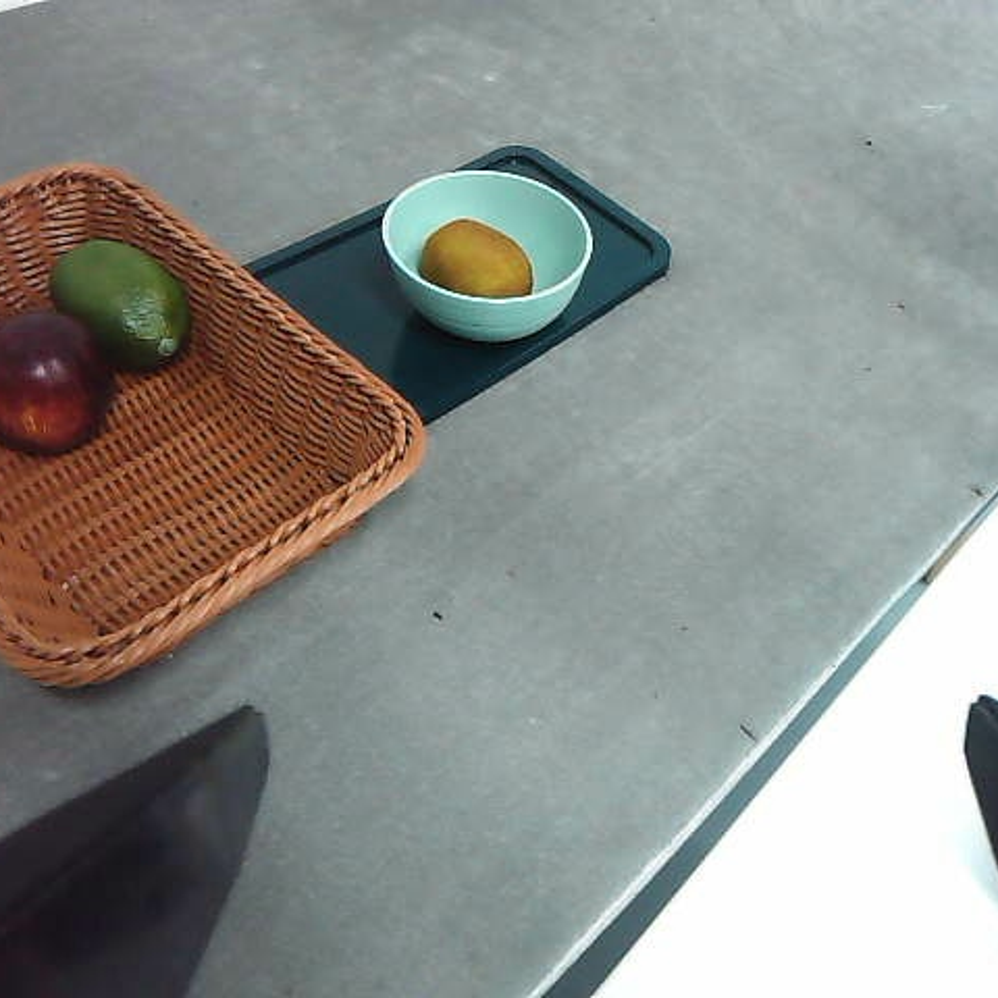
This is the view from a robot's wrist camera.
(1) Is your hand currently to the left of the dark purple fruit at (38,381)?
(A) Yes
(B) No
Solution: B
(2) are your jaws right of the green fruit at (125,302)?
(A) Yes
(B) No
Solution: A
